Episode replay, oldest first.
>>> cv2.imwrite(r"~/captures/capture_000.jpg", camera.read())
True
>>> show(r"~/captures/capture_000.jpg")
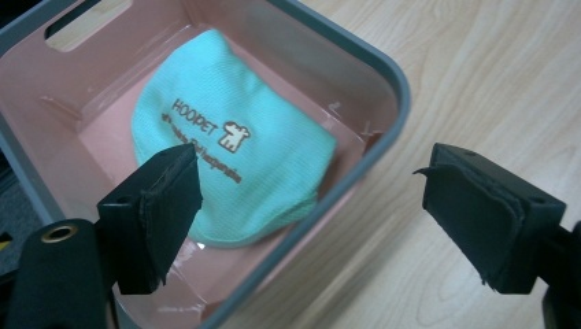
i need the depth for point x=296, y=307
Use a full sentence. From the viewpoint of this photo, point x=296, y=307 is 20.7 centimeters away.
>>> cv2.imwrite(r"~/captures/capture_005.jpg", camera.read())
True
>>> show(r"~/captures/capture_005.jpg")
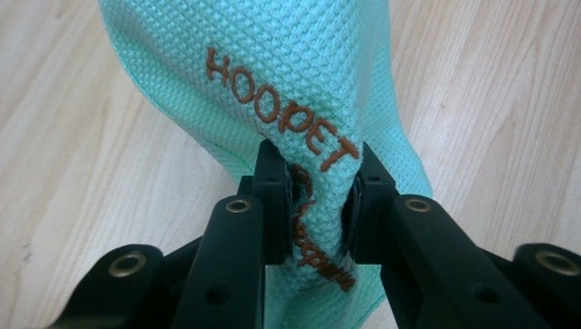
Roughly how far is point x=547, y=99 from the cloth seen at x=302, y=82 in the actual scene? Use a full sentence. The real-world distance between point x=547, y=99 and the cloth seen at x=302, y=82 is approximately 17.2 centimeters.
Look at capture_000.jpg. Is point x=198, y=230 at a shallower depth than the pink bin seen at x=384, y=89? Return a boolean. false
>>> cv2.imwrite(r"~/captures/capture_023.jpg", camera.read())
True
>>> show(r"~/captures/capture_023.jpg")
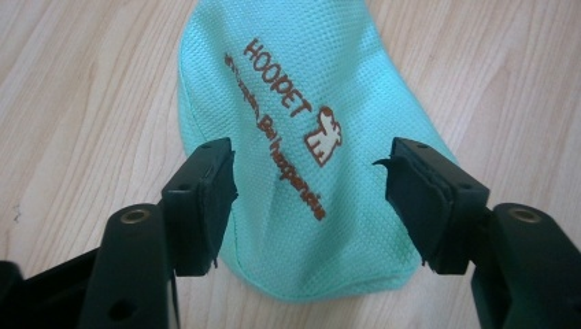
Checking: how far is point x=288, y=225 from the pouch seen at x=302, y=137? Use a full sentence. From point x=288, y=225 to the pouch seen at x=302, y=137 it is 4.0 centimeters.
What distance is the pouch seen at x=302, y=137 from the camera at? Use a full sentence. From where the picture was taken, the pouch seen at x=302, y=137 is about 12.8 centimeters away.
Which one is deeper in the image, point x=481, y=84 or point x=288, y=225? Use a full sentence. Of point x=288, y=225 and point x=481, y=84, the camera is farther from point x=481, y=84.
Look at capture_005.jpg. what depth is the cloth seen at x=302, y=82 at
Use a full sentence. Relative to the camera, the cloth seen at x=302, y=82 sits at a depth of 8.2 centimeters.
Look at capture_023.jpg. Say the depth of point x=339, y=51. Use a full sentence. As far as I can tell, point x=339, y=51 is 13.5 centimeters from the camera.
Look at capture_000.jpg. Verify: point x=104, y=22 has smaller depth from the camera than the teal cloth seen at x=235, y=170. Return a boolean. false
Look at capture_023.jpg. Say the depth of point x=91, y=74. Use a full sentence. Point x=91, y=74 has a depth from the camera of 18.7 centimeters.
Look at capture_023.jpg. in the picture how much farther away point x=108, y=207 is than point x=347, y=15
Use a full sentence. Point x=108, y=207 is farther from the camera than point x=347, y=15 by 3.4 centimeters.
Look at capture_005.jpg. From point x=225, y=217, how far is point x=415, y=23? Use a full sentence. The direct distance between point x=225, y=217 and point x=415, y=23 works out to 17.6 centimeters.
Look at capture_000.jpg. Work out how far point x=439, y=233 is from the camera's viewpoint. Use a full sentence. The camera sees point x=439, y=233 at a depth of 21.2 centimeters.
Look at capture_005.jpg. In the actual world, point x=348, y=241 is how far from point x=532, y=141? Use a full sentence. The 3D distance between point x=348, y=241 and point x=532, y=141 comes to 14.7 centimeters.
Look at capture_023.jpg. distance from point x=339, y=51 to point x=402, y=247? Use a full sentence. The actual distance between point x=339, y=51 and point x=402, y=247 is close to 9.5 centimeters.
